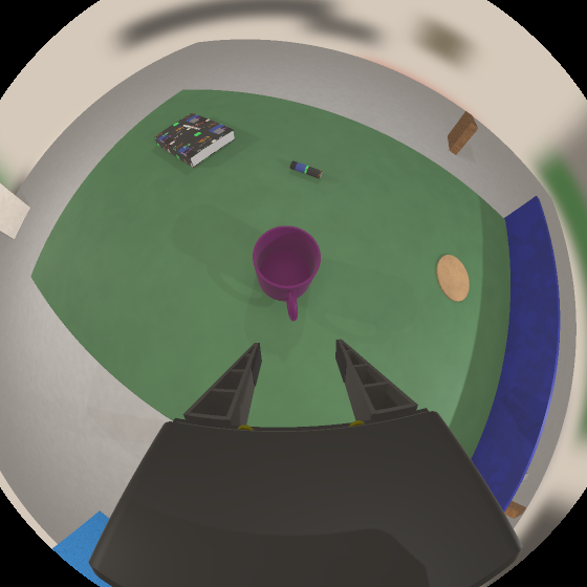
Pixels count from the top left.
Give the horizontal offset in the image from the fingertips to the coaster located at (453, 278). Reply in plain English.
Compared with the fingertips, the coaster located at (453, 278) sits off to the side by 13.2 inches to the right.
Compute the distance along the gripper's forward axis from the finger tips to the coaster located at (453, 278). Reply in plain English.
The approach depth from the fingertips to the coaster located at (453, 278) is about 10.1 inches.
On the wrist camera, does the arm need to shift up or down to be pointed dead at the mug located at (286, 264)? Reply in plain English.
In this camera frame, the fingers aim at the mug located at (286, 264) once they move up.
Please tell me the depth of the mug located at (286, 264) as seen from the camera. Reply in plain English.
The camera depth at the mug located at (286, 264) is 13.8 inches.
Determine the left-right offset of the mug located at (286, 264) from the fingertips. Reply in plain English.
The arm's lateral step to align the jaws with the mug located at (286, 264) is 0.6 inches to the left.
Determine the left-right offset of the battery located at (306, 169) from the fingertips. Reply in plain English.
I need to move sideways to line up with the battery located at (306, 169), and the move is 0.9 inches to the right.
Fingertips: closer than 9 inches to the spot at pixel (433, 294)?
no
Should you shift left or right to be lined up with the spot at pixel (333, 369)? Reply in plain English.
The spot at pixel (333, 369) is positioned to the gripper's right.
